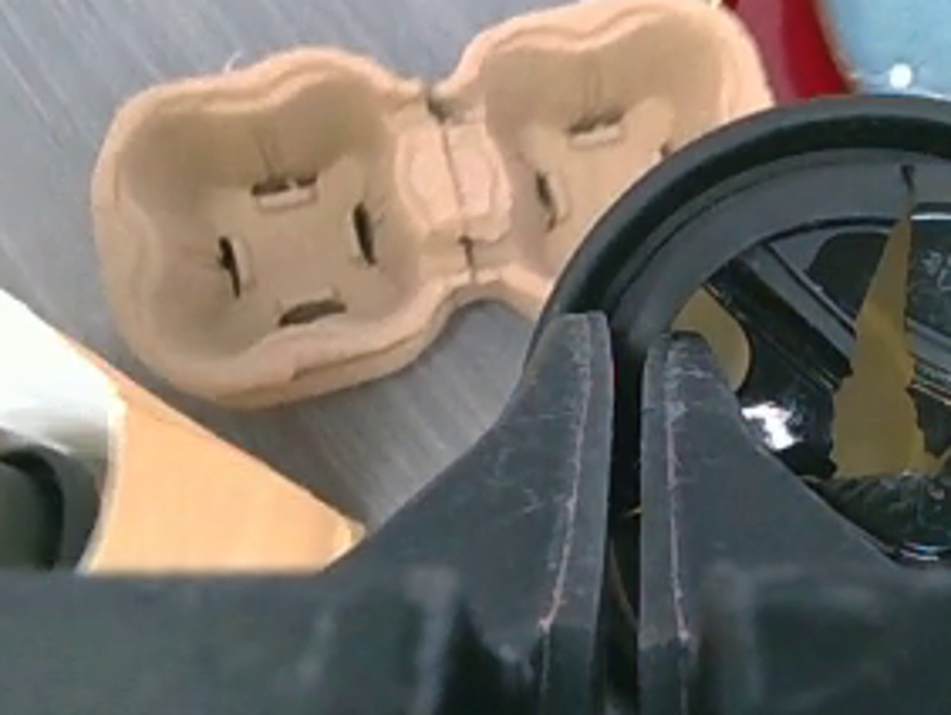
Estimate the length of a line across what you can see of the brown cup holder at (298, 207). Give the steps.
True size ~ 21.2 cm
Edges: (106, 276), (770, 96)
Size in the image = sqrt((770 - 106)**2 + (276 - 96)**2) = 688 px
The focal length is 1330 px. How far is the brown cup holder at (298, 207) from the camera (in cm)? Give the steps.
Distance from the camera = focal length * true size / size in the image = 1330 * 21.2 / 688 = 41.0 cm
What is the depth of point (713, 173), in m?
0.157
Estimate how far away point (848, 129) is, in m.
0.159
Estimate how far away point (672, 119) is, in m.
0.468
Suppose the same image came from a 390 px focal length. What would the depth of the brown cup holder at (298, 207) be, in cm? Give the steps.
Distance from the camera = focal length * true size / size in the image = 390 * 21.2 / 688 = 12.0 cm
